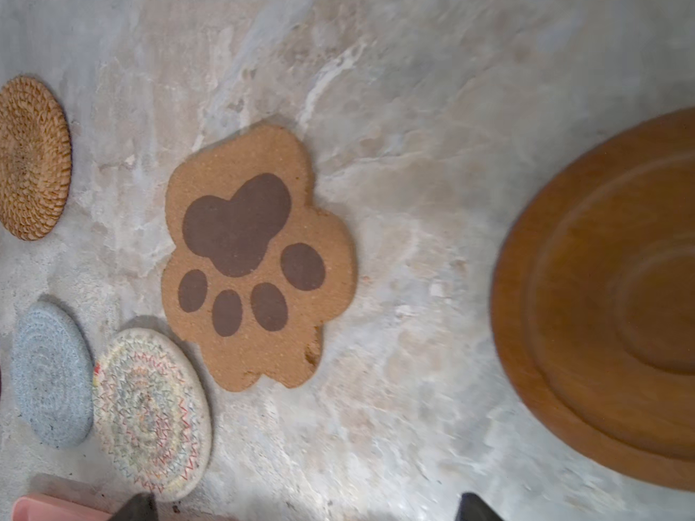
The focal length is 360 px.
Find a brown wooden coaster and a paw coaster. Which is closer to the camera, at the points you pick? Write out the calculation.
Brown wooden coaster: pixel (658, 304), depth: about 11.6 cm
Paw coaster: pixel (260, 267), depth: about 18.2 cm
Depths: 11.6 < 18.2
Closer: brown wooden coaster
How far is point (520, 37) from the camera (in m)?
0.130
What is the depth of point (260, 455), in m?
0.202
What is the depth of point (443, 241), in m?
0.148
